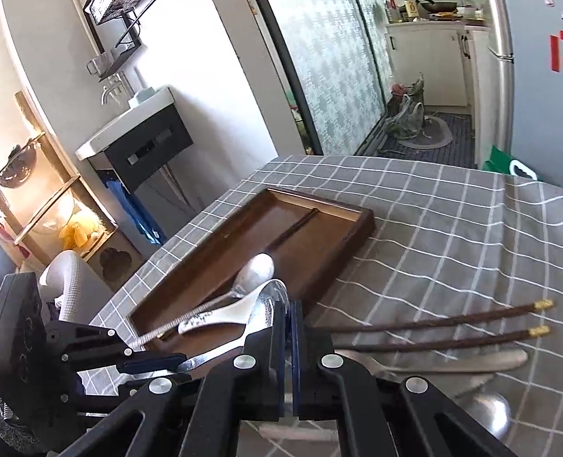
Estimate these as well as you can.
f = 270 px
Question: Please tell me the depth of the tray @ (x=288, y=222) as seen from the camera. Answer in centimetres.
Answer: 34.8

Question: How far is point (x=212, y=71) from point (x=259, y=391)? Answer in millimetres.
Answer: 819

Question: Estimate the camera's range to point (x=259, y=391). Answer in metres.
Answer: 0.070

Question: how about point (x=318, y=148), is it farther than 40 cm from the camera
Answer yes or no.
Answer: Yes

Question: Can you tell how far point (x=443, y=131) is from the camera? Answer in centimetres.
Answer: 145.7

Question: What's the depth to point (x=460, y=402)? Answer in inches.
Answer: 5.3

